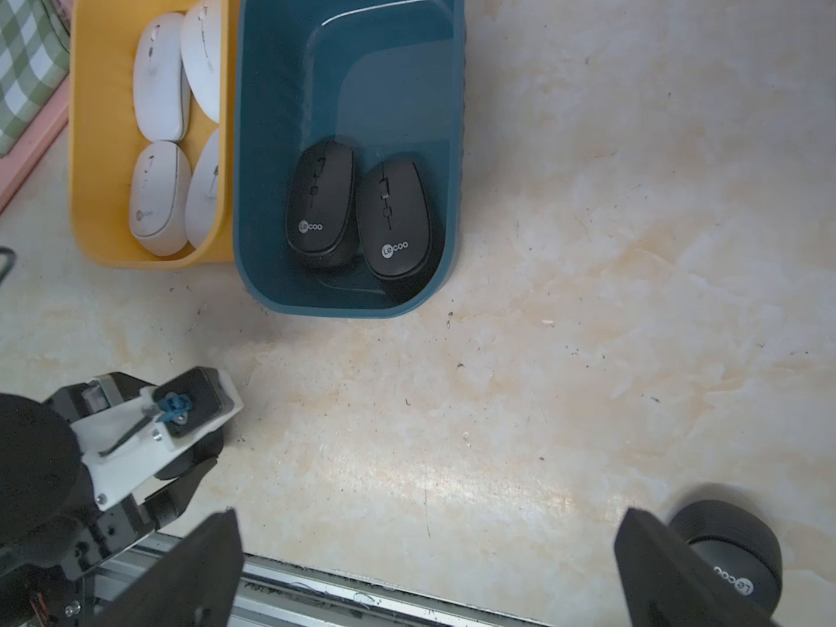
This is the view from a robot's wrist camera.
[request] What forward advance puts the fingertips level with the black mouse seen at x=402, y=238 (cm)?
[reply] 20.0 centimetres
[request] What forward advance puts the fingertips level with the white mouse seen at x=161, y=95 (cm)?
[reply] 31.8 centimetres
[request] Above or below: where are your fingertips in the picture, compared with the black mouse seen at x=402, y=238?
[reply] below
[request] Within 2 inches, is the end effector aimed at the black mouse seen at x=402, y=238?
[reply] yes
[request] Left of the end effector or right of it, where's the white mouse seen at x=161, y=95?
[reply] left
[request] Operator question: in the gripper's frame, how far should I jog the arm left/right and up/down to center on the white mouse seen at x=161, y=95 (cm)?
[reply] left 24.0 centimetres, up 7.5 centimetres
